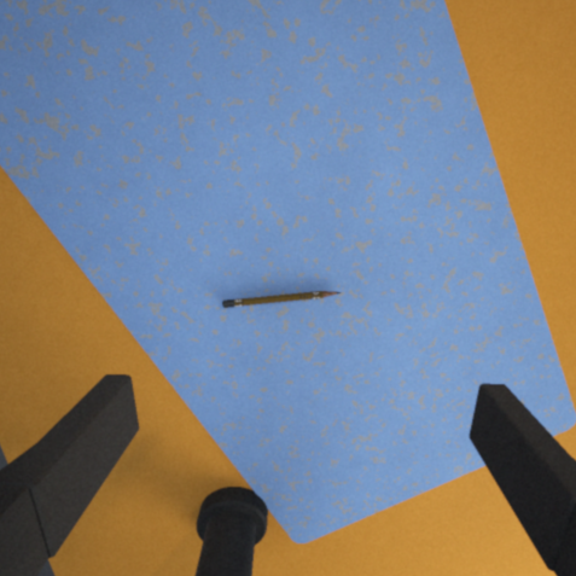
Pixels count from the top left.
[INFO] the surface at (x=54, y=320) depth estimate: 367 mm.
[INFO] depth of the surface at (x=531, y=70): 284 mm.
[INFO] lens-to-pencil at (x=277, y=298) distance: 348 mm.
[INFO] deeper of the surface at (x=217, y=227) and the surface at (x=278, y=408): The surface at (x=278, y=408).
